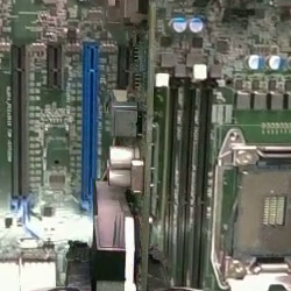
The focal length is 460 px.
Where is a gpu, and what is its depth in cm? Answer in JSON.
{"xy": [112, 281], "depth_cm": 12.2}
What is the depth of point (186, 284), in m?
0.286
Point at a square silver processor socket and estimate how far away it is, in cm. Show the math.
Pixel: (274, 212)
Edges: (272, 271), (274, 144)
Span in pixels = sqrt((274 - 272)**2 + (271 - 144)**2) = 127 px
Actual span ~ 8.0 cm
Depth = focal length * actual span / span in pixels = 460 * 8.0 / 127 = 29.0 cm
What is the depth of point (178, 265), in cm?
28.4
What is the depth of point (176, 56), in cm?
26.7
